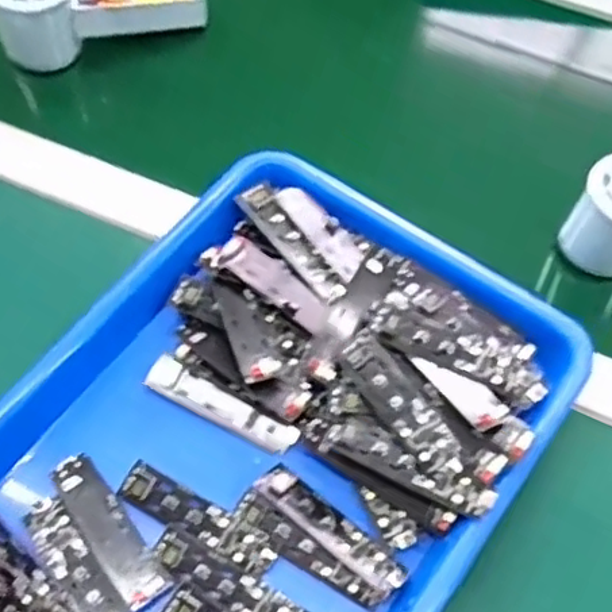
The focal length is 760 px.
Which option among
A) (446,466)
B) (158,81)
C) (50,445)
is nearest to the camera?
(446,466)

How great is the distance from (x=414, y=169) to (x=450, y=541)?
841 mm

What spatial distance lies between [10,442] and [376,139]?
808 mm

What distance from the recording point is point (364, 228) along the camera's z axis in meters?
0.483

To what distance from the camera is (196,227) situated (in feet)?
1.556

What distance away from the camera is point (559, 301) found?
0.554 meters

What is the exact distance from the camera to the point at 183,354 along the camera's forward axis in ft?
1.464

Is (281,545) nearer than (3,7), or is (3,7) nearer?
(281,545)

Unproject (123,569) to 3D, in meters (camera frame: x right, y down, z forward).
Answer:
(-0.094, 0.137, 0.390)

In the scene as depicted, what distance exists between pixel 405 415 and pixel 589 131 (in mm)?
911

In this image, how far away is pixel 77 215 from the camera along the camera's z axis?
0.685m

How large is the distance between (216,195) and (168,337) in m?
0.093

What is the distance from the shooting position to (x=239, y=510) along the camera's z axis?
1.334 ft

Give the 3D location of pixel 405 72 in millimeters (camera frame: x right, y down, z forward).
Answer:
(143, -329, 1104)

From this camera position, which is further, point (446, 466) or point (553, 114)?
point (553, 114)

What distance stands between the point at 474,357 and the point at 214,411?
14.9cm

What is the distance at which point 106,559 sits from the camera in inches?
15.44

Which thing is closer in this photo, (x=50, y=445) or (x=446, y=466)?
(x=446, y=466)

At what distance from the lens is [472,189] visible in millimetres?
1182

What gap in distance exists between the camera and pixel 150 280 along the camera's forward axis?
18.15 inches

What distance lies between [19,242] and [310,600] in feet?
1.325

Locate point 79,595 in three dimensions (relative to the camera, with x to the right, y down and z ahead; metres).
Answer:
(-0.116, 0.148, 0.384)

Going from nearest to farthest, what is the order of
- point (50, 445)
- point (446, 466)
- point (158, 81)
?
point (446, 466)
point (50, 445)
point (158, 81)
